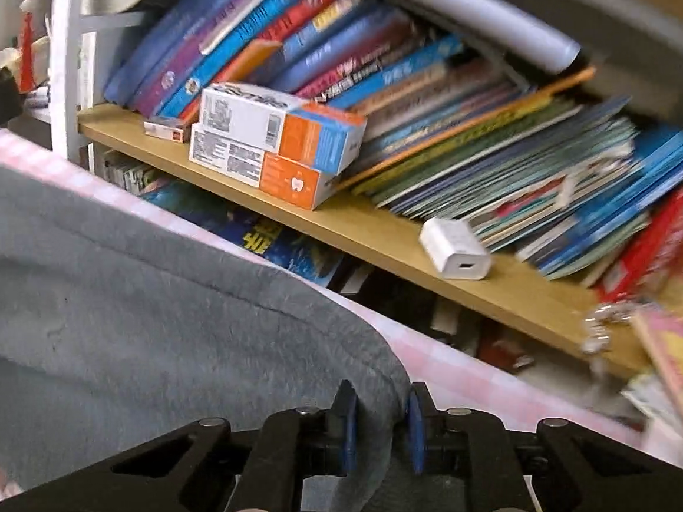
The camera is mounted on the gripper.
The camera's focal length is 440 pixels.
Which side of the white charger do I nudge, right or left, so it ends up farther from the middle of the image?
Left
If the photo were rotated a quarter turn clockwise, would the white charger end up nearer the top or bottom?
Bottom
